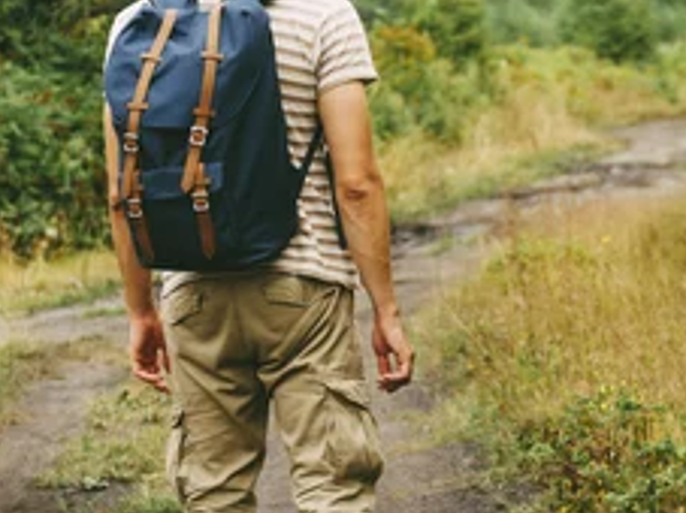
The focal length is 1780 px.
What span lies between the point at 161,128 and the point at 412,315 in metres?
8.31

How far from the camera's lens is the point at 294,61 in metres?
4.55

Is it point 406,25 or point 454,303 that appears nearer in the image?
point 454,303

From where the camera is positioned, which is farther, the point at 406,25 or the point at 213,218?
the point at 406,25

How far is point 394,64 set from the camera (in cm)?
2646

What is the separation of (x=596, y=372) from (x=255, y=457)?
363 cm

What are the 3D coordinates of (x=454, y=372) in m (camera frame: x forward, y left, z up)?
(10.13, -0.64, -0.66)

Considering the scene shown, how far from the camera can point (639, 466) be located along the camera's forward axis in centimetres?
632

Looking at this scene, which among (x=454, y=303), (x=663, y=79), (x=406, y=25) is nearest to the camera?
(x=454, y=303)

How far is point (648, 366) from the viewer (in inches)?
323

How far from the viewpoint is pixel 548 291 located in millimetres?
10284

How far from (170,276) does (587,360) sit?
4.04m

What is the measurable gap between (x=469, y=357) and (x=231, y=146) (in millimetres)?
5872

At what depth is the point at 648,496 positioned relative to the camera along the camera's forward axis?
587cm

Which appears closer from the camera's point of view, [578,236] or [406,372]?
[406,372]

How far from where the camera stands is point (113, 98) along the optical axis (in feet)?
14.9

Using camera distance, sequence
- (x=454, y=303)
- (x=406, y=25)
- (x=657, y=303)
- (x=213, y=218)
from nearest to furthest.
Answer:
(x=213, y=218) → (x=657, y=303) → (x=454, y=303) → (x=406, y=25)

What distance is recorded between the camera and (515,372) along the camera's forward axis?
29.3 feet

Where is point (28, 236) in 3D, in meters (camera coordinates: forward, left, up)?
(17.78, 3.03, 0.18)

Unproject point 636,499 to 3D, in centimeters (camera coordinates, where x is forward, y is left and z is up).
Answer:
(587, -98, -82)

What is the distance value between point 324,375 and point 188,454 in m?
0.46

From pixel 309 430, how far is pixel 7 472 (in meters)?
4.50

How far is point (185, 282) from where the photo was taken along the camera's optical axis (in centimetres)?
470
